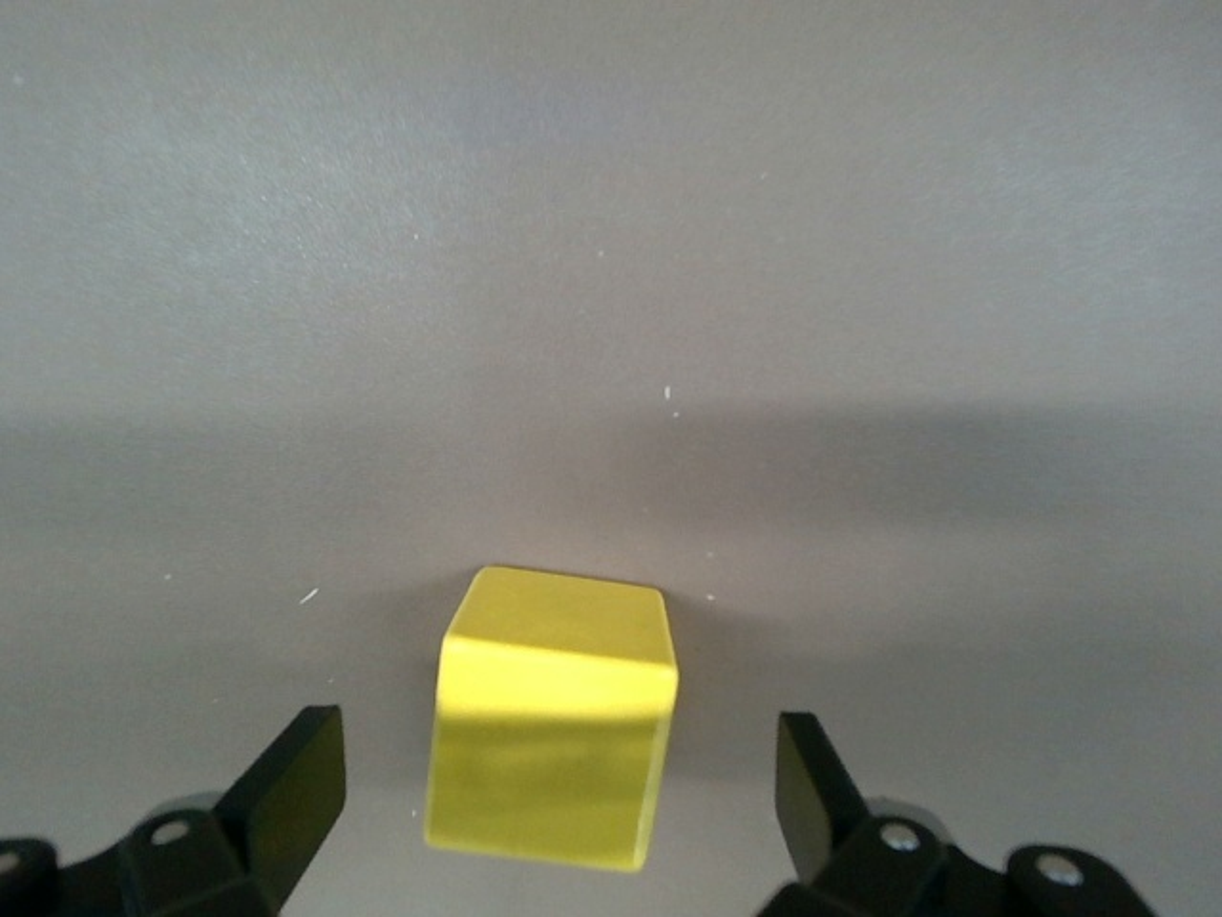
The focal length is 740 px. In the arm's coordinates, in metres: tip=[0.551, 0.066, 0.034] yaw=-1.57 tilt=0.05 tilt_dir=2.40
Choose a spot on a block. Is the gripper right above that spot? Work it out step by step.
Block: pixel (554, 719)
Spot straight below the gripper: (567, 730)
Gap right in the picture: about -0.002 m
Gap up in the picture: about 0.006 m
Picture right, in the arm's axes = (cos(yaw), sin(yaw)) = (cos(-1.57), sin(-1.57)) = (0.001, -1.000)
Picture up, in the arm's axes = (-sin(yaw), cos(yaw)) = (1.000, 0.001)
Move = gap right * picture right + gap up * picture up = -0.002 * (0.001, -1.000) + 0.006 * (1.000, 0.001) = (0.006, 0.002) m
Target = tip + move = (0.551, 0.066) + (0.006, 0.002) = (0.557, 0.068) m
Distance to move = sqrt(0.006^2 + 0.002^2) = 0.006 m
Lined up (within 0.02 m)? 0.006 < 0.02, so yes
